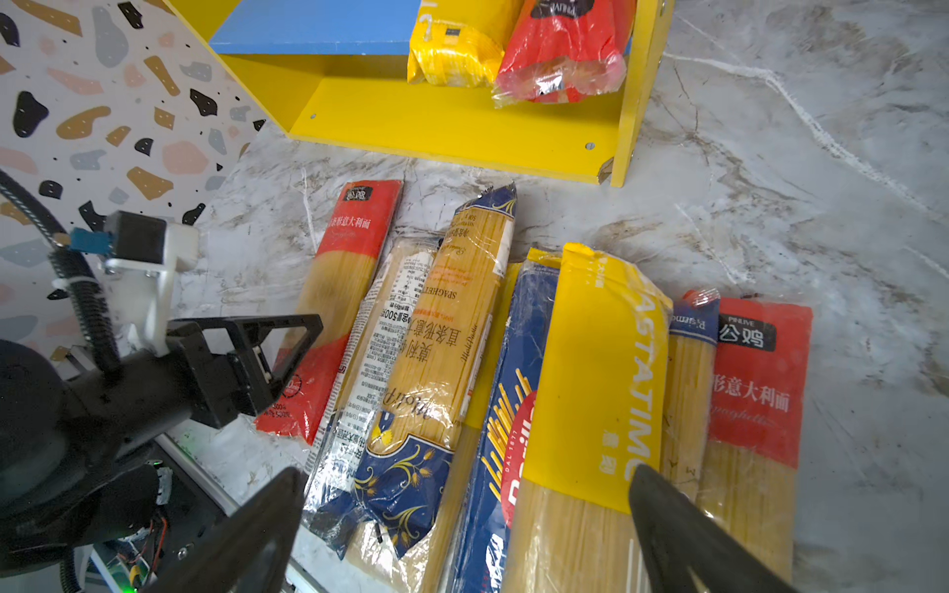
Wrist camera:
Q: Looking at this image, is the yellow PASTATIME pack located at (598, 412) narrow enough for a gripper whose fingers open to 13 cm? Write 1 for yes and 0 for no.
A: 1
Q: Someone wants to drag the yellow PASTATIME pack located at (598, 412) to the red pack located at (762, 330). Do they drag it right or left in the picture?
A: Right.
